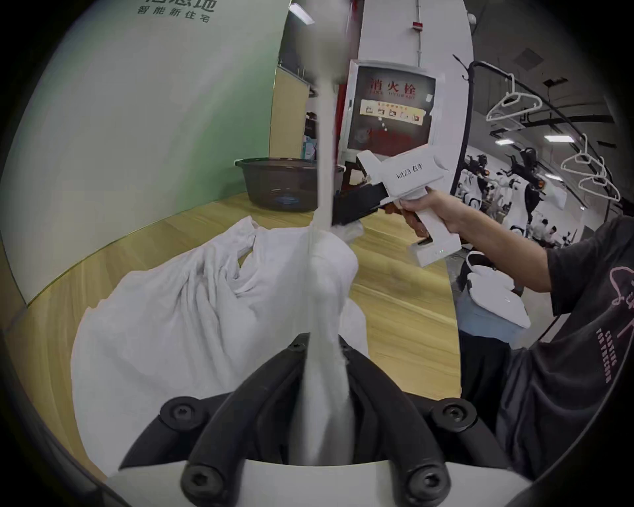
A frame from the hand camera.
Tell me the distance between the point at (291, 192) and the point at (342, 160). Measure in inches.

37.7

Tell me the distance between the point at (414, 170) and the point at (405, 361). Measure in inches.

10.4

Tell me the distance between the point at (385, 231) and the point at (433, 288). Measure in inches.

9.9

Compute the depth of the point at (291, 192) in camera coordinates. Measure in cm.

54.2

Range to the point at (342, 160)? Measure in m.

1.298

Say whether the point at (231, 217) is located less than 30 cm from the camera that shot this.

No.

